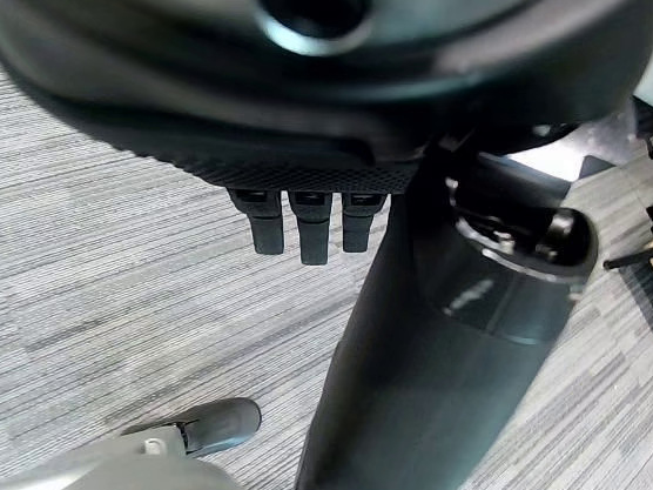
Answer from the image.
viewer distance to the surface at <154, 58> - 48 millimetres
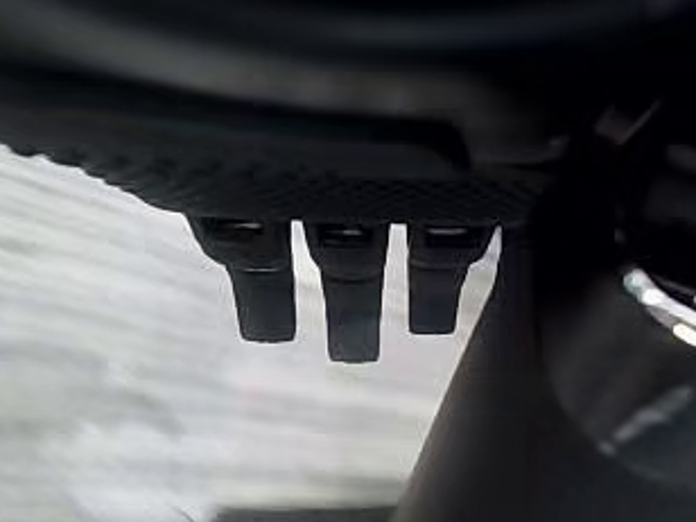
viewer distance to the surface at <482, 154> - 62 millimetres
